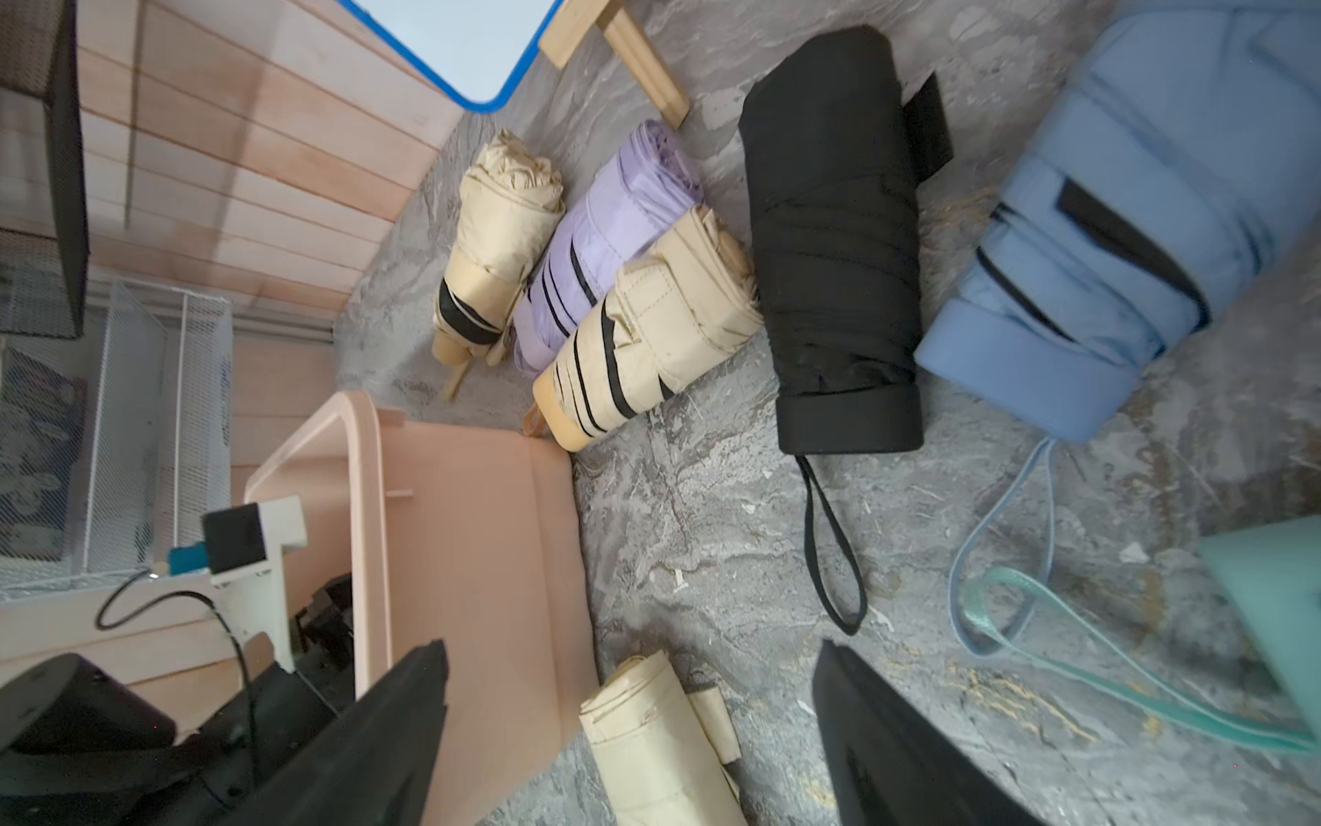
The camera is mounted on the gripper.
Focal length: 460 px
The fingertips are 139 millimetres off the table.
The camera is 212 millimetres above the table.
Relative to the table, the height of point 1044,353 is 28 millimetres.
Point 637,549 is 0 millimetres above the table.
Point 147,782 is 200 millimetres above the table.
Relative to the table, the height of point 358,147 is 53 millimetres.
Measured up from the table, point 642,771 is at 41 millimetres.
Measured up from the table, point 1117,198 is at 36 millimetres.
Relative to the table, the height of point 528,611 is 57 millimetres.
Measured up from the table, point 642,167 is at 46 millimetres.
